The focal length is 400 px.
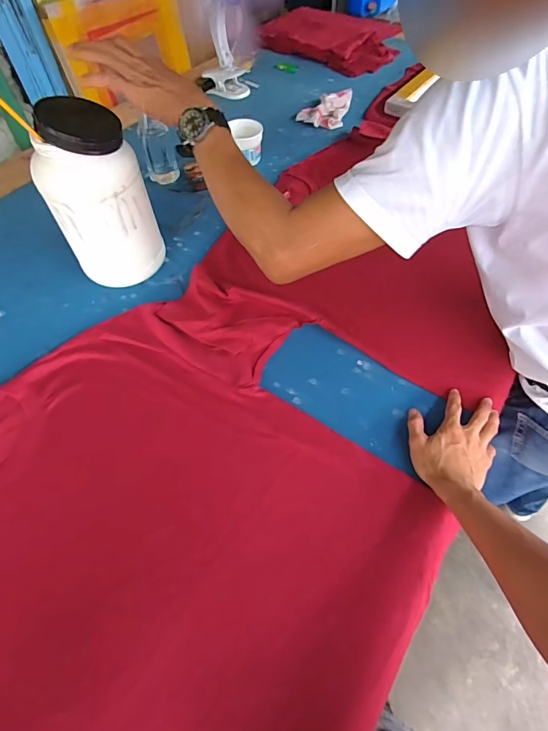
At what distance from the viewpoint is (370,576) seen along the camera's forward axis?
47.8 centimetres

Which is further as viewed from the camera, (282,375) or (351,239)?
(282,375)

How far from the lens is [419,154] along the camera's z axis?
36.7cm

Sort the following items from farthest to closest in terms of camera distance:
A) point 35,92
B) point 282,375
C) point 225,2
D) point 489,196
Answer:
point 35,92 > point 225,2 > point 282,375 > point 489,196

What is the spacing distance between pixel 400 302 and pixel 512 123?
0.38 meters

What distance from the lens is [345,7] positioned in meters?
2.05

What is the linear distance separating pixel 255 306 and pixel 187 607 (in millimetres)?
437

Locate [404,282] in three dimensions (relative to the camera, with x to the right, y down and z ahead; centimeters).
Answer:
(23.3, -14.9, 69.9)

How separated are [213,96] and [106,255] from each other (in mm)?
760

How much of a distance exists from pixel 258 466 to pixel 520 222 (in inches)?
17.11

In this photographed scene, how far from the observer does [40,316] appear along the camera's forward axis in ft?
2.35

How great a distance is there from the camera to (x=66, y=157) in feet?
1.81

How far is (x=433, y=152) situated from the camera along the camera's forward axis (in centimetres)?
36.1

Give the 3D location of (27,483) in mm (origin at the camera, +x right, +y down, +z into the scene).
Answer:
(-327, 156, 556)

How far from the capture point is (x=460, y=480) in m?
0.49

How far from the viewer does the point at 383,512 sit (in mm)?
510

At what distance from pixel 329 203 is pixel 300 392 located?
0.29m

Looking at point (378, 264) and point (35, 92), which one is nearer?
point (378, 264)

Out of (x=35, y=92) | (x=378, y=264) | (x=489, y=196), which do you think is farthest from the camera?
(x=35, y=92)

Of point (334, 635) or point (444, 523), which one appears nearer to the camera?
point (334, 635)

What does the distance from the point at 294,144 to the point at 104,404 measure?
0.79m

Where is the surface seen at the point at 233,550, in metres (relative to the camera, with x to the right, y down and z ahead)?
(-0.049, 0.227, 0.510)

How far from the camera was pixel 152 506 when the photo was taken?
1.765 feet
